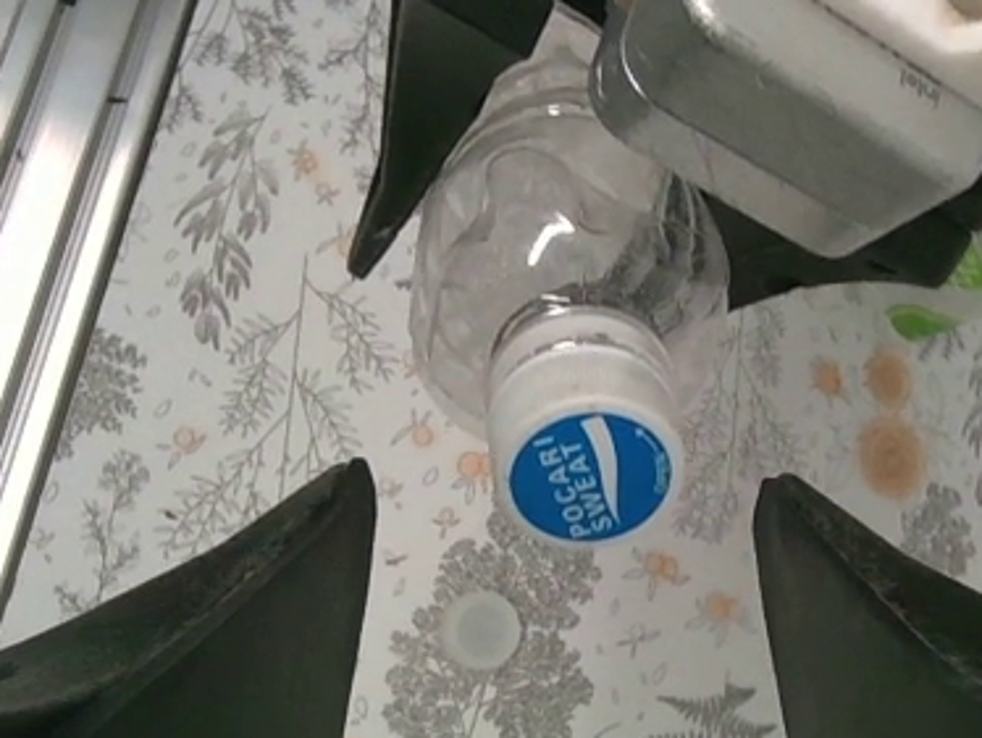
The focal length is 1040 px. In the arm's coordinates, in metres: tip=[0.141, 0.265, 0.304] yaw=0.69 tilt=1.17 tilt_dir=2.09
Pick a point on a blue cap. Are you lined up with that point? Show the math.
Blue cap: at (594, 471)
Spot straight below the gripper: (552, 500)
Error right in the image ≈ 0.005 m
Error up in the image ≈ 0.005 m
Image right, in the arm's axes = (cos(yaw), sin(yaw)) = (cos(0.69), sin(0.69)) = (0.771, 0.637)
Image up, in the arm's axes = (-sin(yaw), cos(yaw)) = (-0.637, 0.771)
Move = error right * image right + error up * image up = 0.005 * (0.771, 0.637) + 0.005 * (-0.637, 0.771) = (0.001, 0.007) m
Target = tip + move = (0.141, 0.265) + (0.001, 0.007) = (0.142, 0.272) m
Distance to move = sqrt(0.001^2 + 0.007^2) = 0.007 m
Lined up (within 0.02 m)? 0.007 < 0.02, so yes
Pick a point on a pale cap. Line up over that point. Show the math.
Pale cap: at (484, 634)
Spot straight below the gripper: (552, 500)
Error right in the image ≈ 0.078 m, after correcting for the viewing angle (in raw pixels, the point is left of the landing spot)
Error up in the image ≈ -0.017 m
Image right, in the arm's axes = (cos(yaw), sin(yaw)) = (cos(0.69), sin(0.69)) = (0.771, 0.637)
Image up, in the arm's axes = (-sin(yaw), cos(yaw)) = (-0.637, 0.771)
Move = error right * image right + error up * image up = 0.078 * (0.771, 0.637) + (-0.017) * (-0.637, 0.771) = (0.071, 0.037) m
Target = tip + move = (0.141, 0.265) + (0.071, 0.037) = (0.212, 0.302) m
Distance to move = sqrt(0.071^2 + 0.037^2) = 0.080 m
Lined up before moving (within 0.02 m)? 0.080 >= 0.02, so no
